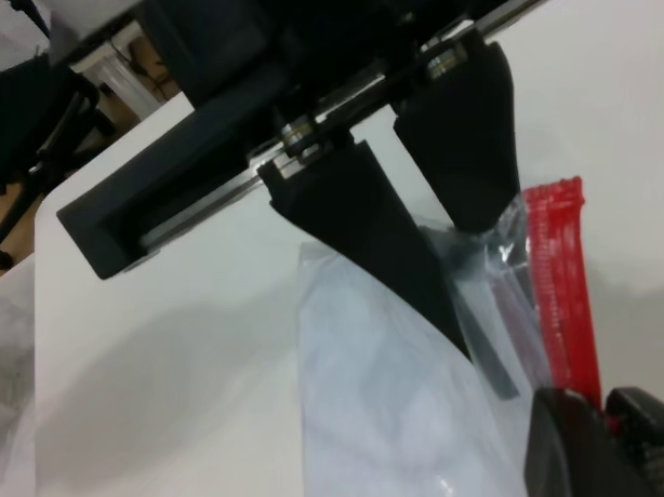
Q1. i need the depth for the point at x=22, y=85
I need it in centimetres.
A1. 233.6 centimetres

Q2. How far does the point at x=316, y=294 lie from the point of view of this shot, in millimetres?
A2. 407 millimetres

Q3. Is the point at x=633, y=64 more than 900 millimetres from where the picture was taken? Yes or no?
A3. no

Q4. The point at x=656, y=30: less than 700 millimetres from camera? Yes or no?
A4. yes

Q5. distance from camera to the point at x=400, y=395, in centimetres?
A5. 33.6 centimetres

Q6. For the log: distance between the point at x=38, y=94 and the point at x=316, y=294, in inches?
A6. 84.6 inches

